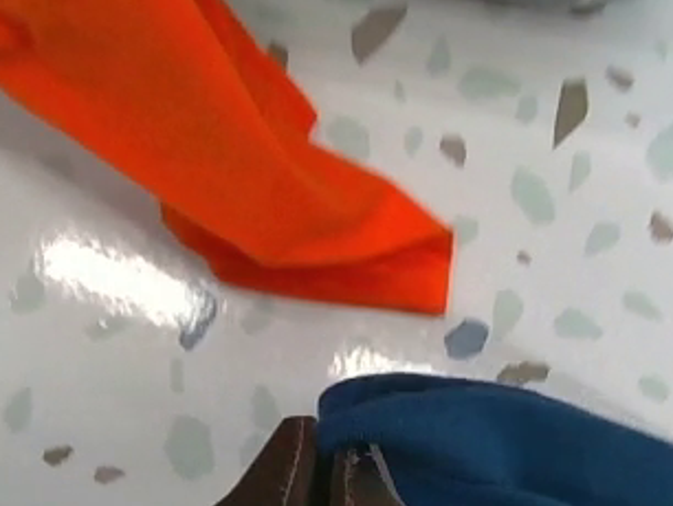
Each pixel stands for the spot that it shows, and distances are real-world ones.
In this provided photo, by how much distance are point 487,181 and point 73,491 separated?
0.167 m

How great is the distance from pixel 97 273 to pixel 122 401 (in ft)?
0.135

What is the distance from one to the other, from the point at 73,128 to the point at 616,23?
0.197m

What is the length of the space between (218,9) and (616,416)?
183mm

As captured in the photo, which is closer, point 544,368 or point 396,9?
point 544,368

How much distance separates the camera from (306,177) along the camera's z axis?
22.6cm

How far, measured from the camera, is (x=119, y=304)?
0.274m

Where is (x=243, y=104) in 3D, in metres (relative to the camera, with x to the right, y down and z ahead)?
(-0.022, -0.036, 0.211)

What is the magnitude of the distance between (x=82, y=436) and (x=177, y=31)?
0.131m

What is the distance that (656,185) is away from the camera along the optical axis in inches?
11.84

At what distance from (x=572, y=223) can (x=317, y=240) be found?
0.103 meters

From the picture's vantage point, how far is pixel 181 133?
0.218 metres

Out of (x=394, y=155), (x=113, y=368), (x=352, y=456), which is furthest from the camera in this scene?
(x=394, y=155)

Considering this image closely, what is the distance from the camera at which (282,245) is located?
23.5cm

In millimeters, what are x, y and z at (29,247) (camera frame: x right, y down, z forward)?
(-97, -1, 276)

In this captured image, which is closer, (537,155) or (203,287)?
(203,287)

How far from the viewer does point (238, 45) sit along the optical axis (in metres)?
0.273

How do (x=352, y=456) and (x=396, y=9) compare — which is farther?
(x=396, y=9)

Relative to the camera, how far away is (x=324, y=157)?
0.838ft

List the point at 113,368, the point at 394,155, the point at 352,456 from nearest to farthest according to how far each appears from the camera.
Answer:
the point at 352,456, the point at 113,368, the point at 394,155

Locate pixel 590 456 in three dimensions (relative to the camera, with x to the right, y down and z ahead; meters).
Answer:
(0.082, 0.065, 0.268)

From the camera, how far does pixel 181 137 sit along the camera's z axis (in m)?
0.219

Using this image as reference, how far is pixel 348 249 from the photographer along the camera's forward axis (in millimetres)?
250
